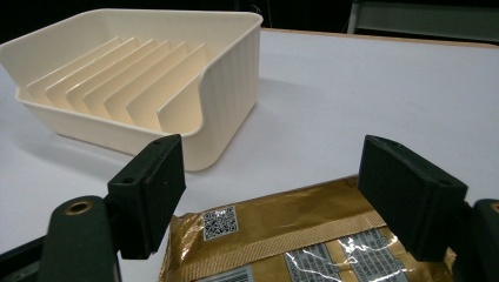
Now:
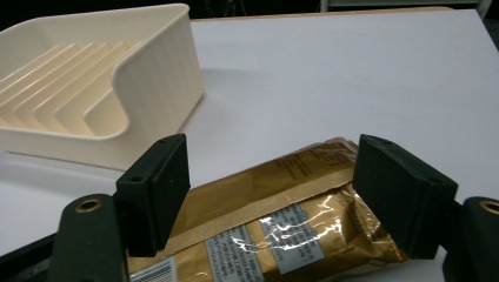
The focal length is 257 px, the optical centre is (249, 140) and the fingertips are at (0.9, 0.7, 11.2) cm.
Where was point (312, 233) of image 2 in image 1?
[395, 260]
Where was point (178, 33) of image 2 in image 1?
[251, 42]
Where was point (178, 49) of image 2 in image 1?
[248, 58]
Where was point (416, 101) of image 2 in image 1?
[475, 136]
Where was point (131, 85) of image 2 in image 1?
[211, 87]
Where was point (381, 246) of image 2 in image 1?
out of view
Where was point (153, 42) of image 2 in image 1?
[233, 49]
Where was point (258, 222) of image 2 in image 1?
[337, 242]
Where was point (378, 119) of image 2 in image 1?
[439, 150]
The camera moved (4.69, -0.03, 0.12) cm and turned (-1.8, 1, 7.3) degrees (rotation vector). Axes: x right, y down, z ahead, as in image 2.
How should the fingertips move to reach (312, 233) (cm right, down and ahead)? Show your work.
Same point in image 1: (395, 260)
Lens distortion: small
With the camera's turn undone = (395, 260) rotated by (1.8, -1, -7.3) degrees = (400, 231)
Shift in x = 400 - 312 = 88 px
Pixels from centre = 400 - 249 = 151 px
Depth = (focal length * move right - pixels from centre * move ahead) / shift = (257 * 4.69 - 151 * 0.12) / 88 = (1205.33 - 18.12) / 88 = 1187.21 / 88 = 13.5 cm
Right of the camera = (x - centre x) * depth / focal length = (312 - 249) * 13.5 / 257 = 3.3 cm
Down from the camera = (y - centre y) * depth / focal length = (233 - 140) * 13.5 / 257 = 4.9 cm
From the fingertips = (right, down, depth) - fingertips = (3.3, 4.9, 13.5) - (0.9, 0.7, 11.2) = (2.4, 4.2, 2.3) cm
Would closing now pinch that exact spot? no
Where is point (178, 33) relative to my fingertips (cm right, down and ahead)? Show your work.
Same point in image 1: (251, 42)
Lens distortion: small
With the camera's turn undone = (251, 42) rotated by (1.8, -1, -7.3) degrees = (233, 33)
Shift in x = 233 - 178 = 55 px
Pixels from centre = 233 - 249 = -16 px
Depth = (focal length * move right - pixels from centre * move ahead) / shift = (257 * 4.69 - (-16) * 0.12) / 55 = (1205.33 - (-1.92)) / 55 = 1207.25 / 55 = 21.9 cm
Right of the camera = (x - centre x) * depth / focal length = (178 - 249) * 21.9 / 257 = -6.1 cm
Down from the camera = (y - centre y) * depth / focal length = (33 - 140) * 21.9 / 257 = -9.1 cm
From the fingertips = (right, down, depth) - fingertips = (-6.1, -9.1, 21.9) - (0.9, 0.7, 11.2) = (-7.0, -9.8, 10.7) cm
Would closing now pinch that exact spot? no
